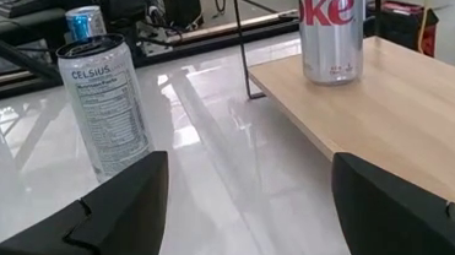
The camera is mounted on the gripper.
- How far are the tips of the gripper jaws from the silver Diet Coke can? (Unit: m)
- 0.342 metres in a straight line.
